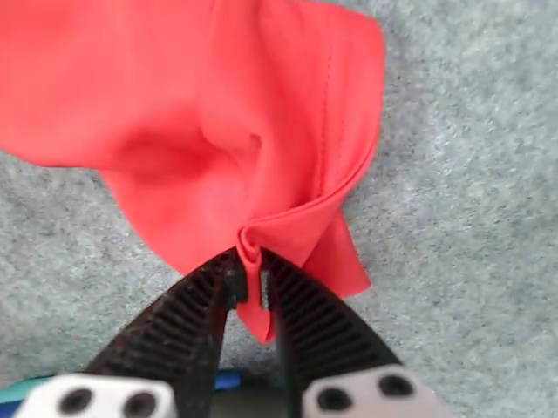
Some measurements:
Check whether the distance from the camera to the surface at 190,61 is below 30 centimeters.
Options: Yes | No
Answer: Yes
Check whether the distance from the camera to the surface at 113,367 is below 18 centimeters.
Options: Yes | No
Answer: Yes
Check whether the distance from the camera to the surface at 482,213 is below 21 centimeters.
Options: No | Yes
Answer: Yes
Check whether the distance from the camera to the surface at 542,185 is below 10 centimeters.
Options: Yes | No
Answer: No
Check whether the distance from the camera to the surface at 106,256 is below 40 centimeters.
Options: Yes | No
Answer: Yes
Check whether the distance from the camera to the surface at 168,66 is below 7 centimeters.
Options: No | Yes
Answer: No
